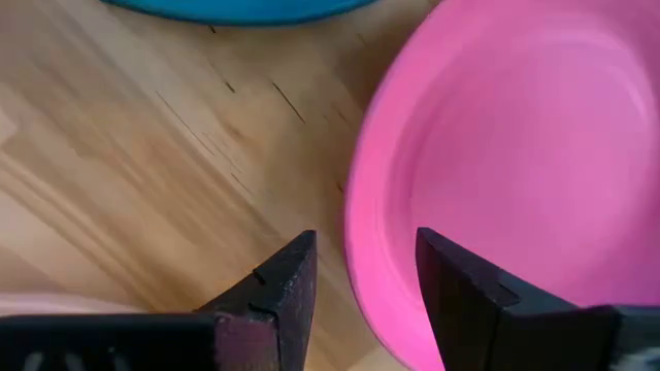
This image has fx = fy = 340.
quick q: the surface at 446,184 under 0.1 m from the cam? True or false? false
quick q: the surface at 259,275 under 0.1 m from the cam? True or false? true
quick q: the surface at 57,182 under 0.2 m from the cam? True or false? true
